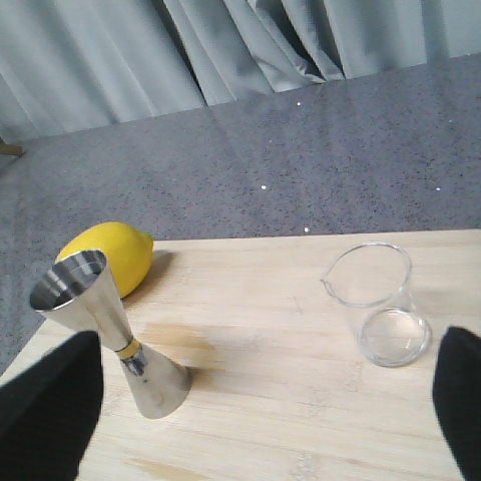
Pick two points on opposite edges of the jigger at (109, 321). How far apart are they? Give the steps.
Actual size ≈ 12.2 cm
Edges: (52, 266), (186, 395)
Apparent size = sqrt((186 - 52)^2 + (395 - 266)^2) = 186 px
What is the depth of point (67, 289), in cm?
29.0
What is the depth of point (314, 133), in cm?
58.5
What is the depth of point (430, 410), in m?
0.27
